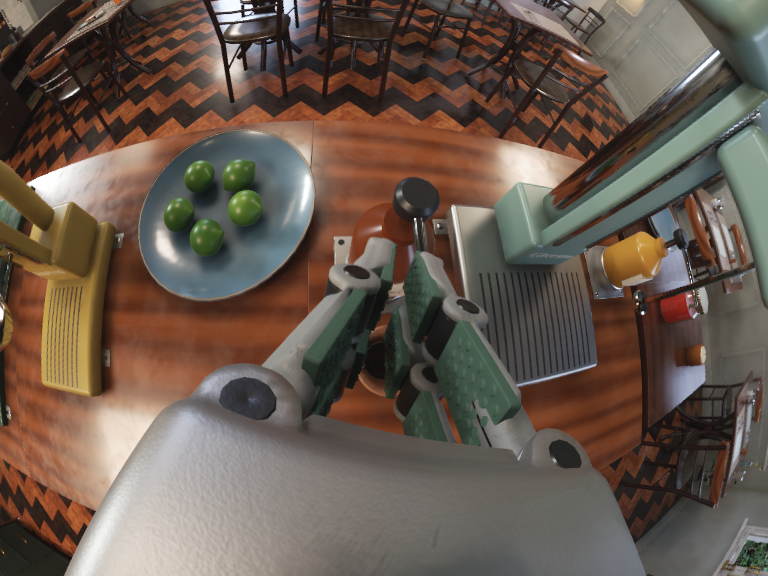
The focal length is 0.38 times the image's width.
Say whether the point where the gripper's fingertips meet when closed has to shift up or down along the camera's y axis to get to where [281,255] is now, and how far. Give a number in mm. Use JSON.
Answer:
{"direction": "up", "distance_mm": 47}

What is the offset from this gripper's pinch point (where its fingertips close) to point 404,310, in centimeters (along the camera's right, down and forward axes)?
(0.7, 0.1, 1.2)

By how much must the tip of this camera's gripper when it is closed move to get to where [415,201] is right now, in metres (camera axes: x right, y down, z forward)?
(0.018, -0.065, 0.052)

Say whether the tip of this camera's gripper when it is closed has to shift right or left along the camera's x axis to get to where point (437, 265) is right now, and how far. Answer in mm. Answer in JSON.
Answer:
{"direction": "right", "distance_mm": 20}

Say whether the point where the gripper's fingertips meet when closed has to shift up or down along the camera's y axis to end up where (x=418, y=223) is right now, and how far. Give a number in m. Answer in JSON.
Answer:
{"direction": "up", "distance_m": 0.051}

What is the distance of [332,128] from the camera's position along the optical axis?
0.406 meters

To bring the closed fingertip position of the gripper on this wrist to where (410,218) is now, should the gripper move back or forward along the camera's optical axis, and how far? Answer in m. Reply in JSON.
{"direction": "forward", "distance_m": 0.059}

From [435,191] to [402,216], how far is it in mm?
28

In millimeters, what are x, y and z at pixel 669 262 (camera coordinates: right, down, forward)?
(752, -67, 509)

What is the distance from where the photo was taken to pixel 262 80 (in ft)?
4.934

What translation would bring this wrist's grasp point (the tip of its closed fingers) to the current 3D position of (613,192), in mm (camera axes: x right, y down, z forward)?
(199, -93, 63)

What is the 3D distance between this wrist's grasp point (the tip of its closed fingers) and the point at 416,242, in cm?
6.9

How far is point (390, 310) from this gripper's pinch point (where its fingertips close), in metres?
0.222

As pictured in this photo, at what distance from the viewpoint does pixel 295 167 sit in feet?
1.179

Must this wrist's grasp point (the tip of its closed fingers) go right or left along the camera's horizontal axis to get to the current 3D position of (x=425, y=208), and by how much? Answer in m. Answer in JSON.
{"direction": "right", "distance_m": 0.024}

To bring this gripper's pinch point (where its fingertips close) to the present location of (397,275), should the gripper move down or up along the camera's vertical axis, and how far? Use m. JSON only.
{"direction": "up", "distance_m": 0.020}

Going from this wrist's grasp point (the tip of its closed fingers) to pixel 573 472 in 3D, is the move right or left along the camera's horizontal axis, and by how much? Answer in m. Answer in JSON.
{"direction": "right", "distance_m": 0.031}

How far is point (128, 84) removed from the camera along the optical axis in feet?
4.419

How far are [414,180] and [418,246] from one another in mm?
45

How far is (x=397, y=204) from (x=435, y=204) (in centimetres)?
2.5
